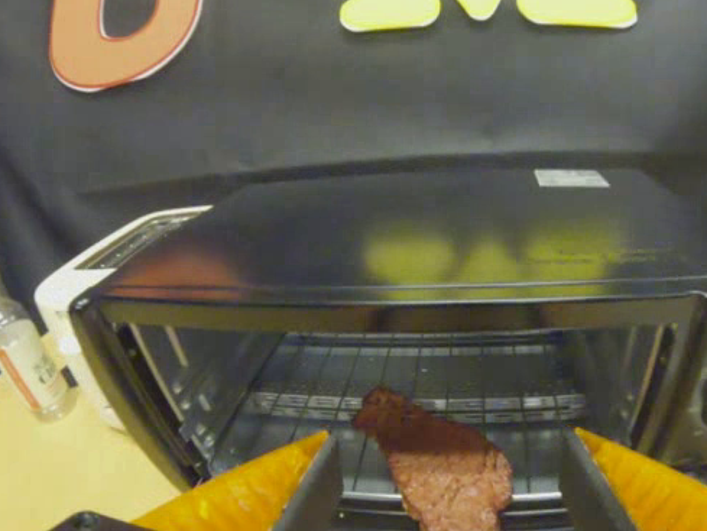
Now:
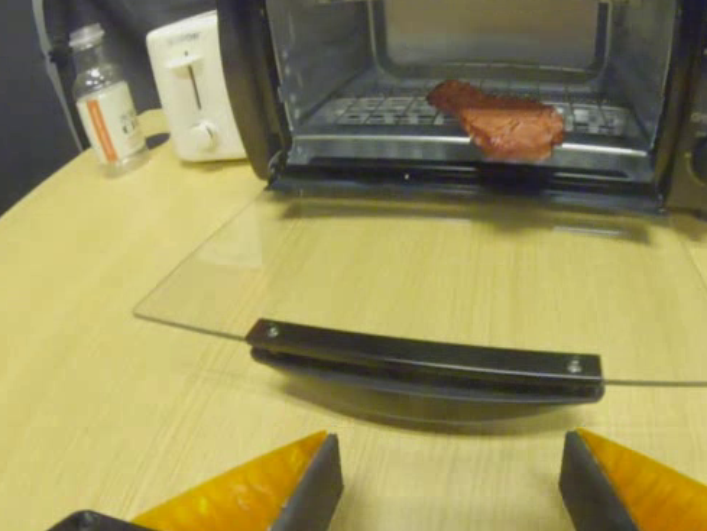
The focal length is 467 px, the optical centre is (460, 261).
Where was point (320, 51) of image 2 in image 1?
[224, 349]
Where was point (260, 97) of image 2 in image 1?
[162, 441]
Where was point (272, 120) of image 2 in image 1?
[182, 457]
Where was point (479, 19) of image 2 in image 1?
hidden
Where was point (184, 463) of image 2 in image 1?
out of view
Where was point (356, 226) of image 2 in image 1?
out of view
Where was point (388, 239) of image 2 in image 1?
out of view
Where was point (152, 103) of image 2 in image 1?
hidden
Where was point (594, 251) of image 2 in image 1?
out of view
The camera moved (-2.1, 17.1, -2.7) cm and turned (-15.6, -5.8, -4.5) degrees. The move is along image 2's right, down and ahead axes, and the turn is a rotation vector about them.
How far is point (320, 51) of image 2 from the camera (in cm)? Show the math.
Match in image 1: (224, 349)
Lens distortion: too large to triangulate
Estimated depth ≈ 32.8 cm
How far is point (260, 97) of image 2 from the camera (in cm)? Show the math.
Match in image 1: (162, 441)
Lens distortion: too large to triangulate
Estimated depth ≈ 27.8 cm
